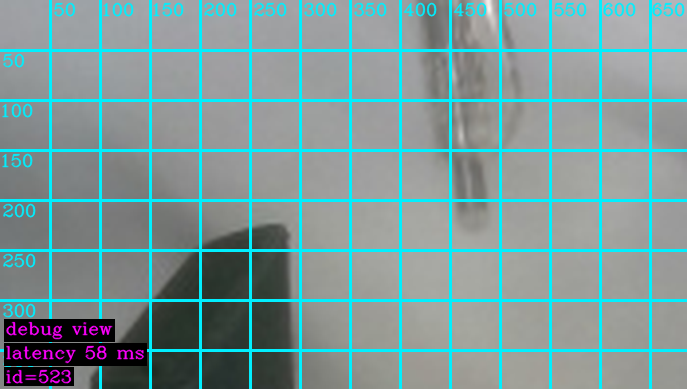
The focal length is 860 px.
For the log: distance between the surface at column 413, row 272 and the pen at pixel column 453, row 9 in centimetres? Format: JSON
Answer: {"answer_cm": 11.0}
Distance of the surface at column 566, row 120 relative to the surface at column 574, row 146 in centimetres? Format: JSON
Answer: {"answer_cm": 1.6}
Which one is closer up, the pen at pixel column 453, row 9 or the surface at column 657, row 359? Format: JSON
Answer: {"answer": "pen at pixel column 453, row 9"}
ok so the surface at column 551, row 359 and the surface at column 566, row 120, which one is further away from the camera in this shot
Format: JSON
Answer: {"answer": "surface at column 566, row 120"}
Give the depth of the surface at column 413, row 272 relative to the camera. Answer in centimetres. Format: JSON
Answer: {"answer_cm": 24.0}
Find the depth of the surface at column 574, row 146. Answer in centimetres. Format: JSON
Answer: {"answer_cm": 27.6}
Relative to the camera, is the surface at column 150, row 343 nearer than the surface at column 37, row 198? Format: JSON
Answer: {"answer": true}
